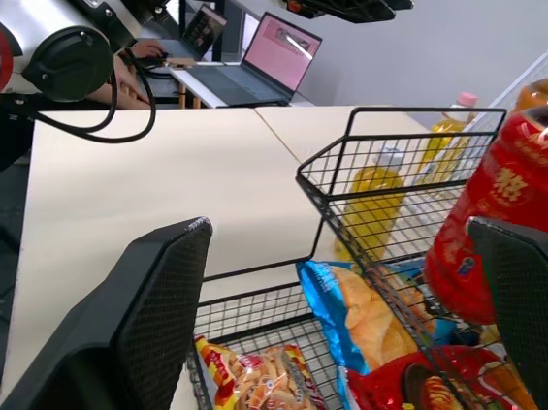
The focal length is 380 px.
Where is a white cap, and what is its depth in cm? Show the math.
Position in the image: (391, 156)
Opposite edges: (378, 155), (404, 157)
Size in the image = √((404 − 378)² + (157 − 155)²) = 26 px
True size ≈ 2.6 cm
Depth = focal length × true size / size in the image = 380 × 2.6 / 26 = 38.0 cm
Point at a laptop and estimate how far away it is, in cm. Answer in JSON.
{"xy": [270, 72], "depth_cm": 128.6}
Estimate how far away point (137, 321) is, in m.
0.06
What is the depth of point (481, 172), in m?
0.20
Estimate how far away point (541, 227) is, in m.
0.18
